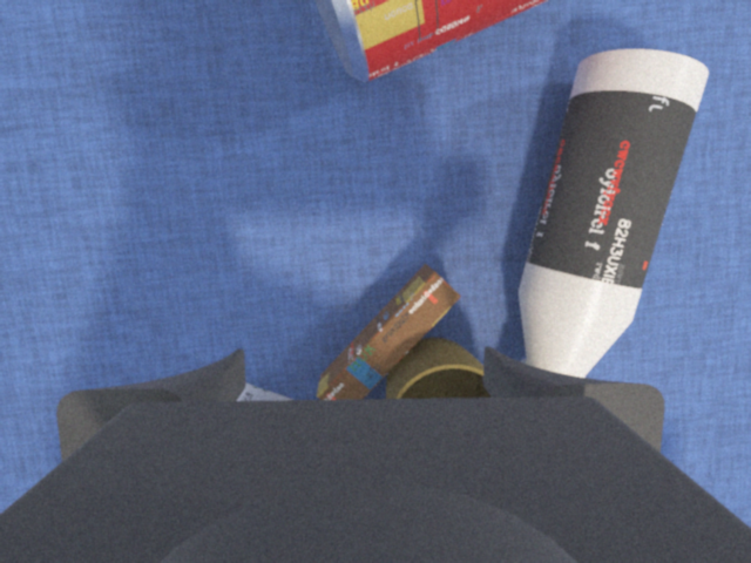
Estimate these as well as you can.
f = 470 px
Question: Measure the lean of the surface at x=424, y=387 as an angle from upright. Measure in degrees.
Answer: 90

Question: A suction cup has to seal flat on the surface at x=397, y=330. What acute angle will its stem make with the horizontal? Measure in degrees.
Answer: 90

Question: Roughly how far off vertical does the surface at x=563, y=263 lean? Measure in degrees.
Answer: 44

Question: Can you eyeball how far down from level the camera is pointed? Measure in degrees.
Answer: 80

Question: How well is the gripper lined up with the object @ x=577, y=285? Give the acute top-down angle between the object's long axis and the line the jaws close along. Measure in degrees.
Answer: 78

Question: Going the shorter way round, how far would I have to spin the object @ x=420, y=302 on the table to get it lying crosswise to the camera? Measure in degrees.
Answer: 47

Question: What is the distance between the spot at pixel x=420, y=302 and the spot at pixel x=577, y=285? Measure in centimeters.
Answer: 6.4

